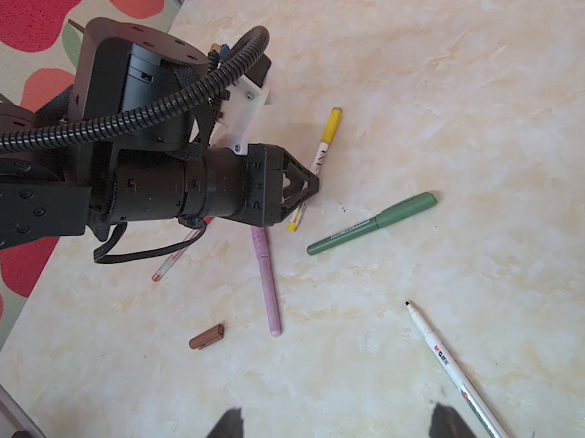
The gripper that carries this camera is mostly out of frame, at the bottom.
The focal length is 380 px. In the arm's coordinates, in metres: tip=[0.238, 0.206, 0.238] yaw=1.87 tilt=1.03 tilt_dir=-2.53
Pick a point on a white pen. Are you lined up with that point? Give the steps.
White pen: pixel (487, 419)
Where the gripper would land, going straight down: (476, 424)
Gap right in the picture: about 0.009 m
Gap up in the picture: about 0.002 m
Picture right, in the arm's axes = (cos(yaw), sin(yaw)) = (cos(1.87), sin(1.87)) = (-0.295, 0.956)
Picture up, in the arm's axes = (-sin(yaw), cos(yaw)) = (-0.956, -0.295)
Move = gap right * picture right + gap up * picture up = 0.009 * (-0.295, 0.956) + 0.002 * (-0.956, -0.295) = (-0.005, 0.008) m
Goal = tip + move = (0.238, 0.206) + (-0.005, 0.008) = (0.233, 0.214) m
Distance to move = sqrt((-0.005)^2 + 0.008^2) = 0.009 m
Lined up (within 0.02 m)? 0.009 < 0.02, so yes
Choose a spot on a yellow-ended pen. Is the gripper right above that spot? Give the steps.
Yellow-ended pen: pixel (337, 112)
Where the gripper would land, going straight down: (476, 424)
Gap right in the picture: about -0.101 m
Gap up in the picture: about 0.299 m
Picture right, in the arm's axes = (cos(yaw), sin(yaw)) = (cos(1.87), sin(1.87)) = (-0.295, 0.956)
Picture up, in the arm's axes = (-sin(yaw), cos(yaw)) = (-0.956, -0.295)
Move = gap right * picture right + gap up * picture up = -0.101 * (-0.295, 0.956) + 0.299 * (-0.956, -0.295) = (-0.256, -0.185) m
Goal = tip + move = (0.238, 0.206) + (-0.256, -0.185) = (-0.018, 0.021) m
Distance to move = sqrt((-0.256)^2 + (-0.185)^2) = 0.316 m
Lined up (within 0.02 m)? 0.316 >= 0.02, so no
